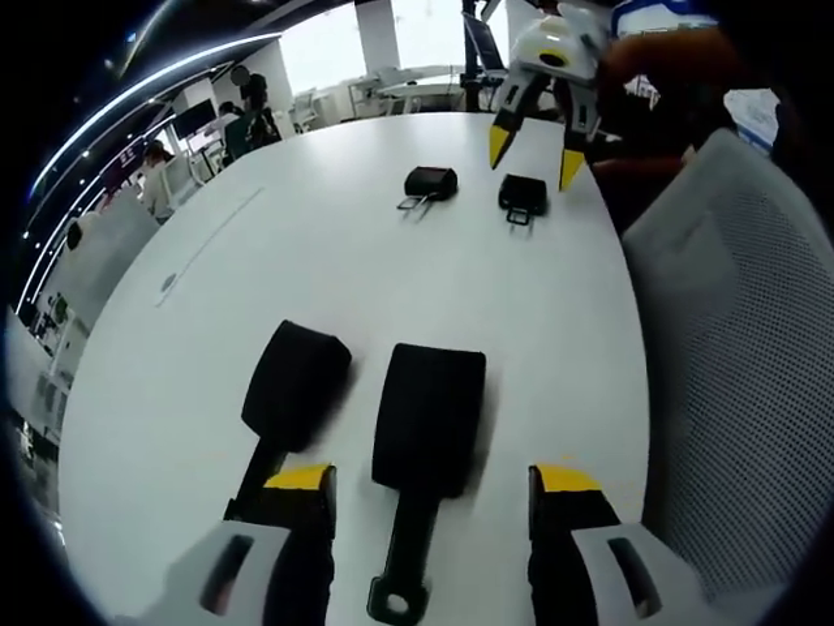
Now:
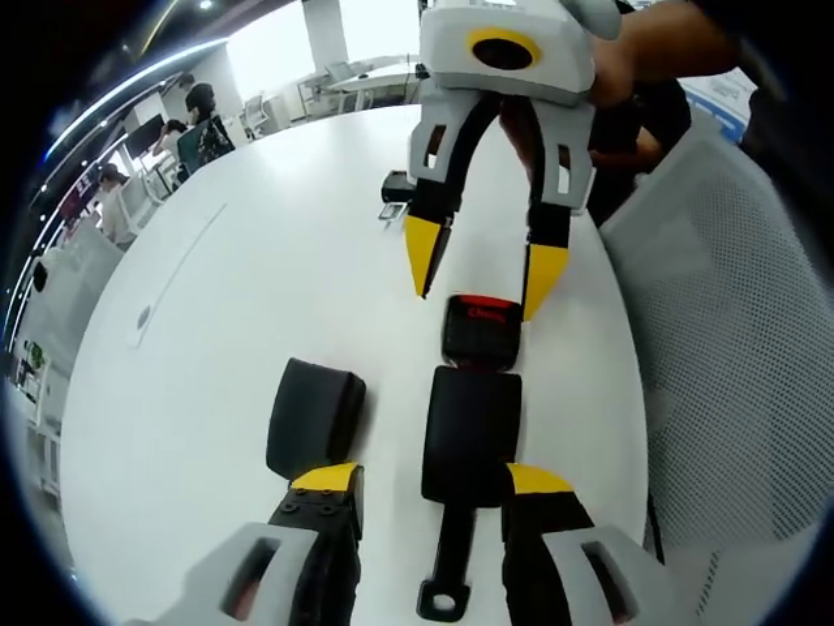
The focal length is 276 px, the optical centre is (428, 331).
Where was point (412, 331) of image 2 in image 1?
[409, 311]
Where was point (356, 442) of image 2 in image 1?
[333, 407]
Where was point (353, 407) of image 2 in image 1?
[334, 371]
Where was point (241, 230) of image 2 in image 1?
[273, 211]
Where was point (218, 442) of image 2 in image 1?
[212, 395]
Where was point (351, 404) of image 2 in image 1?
[331, 368]
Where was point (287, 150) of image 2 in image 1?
[328, 144]
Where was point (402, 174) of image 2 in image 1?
[426, 168]
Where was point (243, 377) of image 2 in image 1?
[247, 338]
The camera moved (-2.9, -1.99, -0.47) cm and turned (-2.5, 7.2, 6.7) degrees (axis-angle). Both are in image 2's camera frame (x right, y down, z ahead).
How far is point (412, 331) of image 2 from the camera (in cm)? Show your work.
In image 1: (409, 311)
Lens distortion: small
Corrected for the turn = (409, 311) rotated by (2.5, -7.2, -6.7) degrees = (371, 303)
Shift in x = 371 − 412 = -41 px
Pixels from centre = 371 − 428 = -57 px
Depth = (focal length × move right − pixels from centre × move ahead) ÷ shift = (276 × (-2.9) − (-57) × (-0.47)) ÷ (-41) = (-800.4 − 26.79) ÷ (-41) = -827.19 ÷ (-41) = 20.2 cm
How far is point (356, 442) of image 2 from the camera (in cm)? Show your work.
In image 1: (333, 407)
Lens distortion: too large to triangulate
Depth by eye ≈ 16.1 cm
